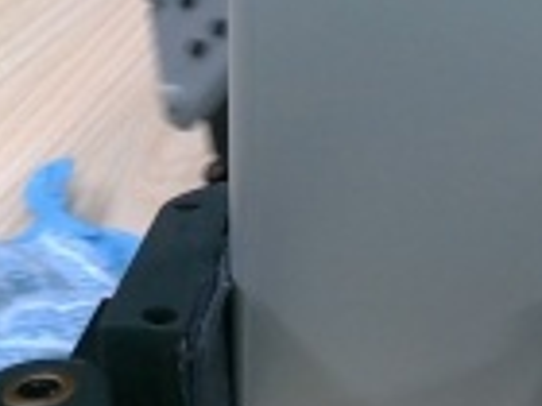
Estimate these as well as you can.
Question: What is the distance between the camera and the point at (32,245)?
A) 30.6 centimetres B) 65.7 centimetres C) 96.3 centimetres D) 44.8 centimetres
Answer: A) 30.6 centimetres

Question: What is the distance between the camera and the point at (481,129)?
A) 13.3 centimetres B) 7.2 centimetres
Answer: B) 7.2 centimetres

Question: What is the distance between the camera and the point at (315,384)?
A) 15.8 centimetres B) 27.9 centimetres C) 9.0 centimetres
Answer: C) 9.0 centimetres

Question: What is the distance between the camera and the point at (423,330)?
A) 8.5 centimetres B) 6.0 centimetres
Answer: A) 8.5 centimetres

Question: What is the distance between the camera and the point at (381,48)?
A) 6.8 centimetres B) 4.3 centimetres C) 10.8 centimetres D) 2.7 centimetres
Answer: A) 6.8 centimetres

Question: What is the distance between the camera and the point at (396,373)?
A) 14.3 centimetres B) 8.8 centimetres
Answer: B) 8.8 centimetres

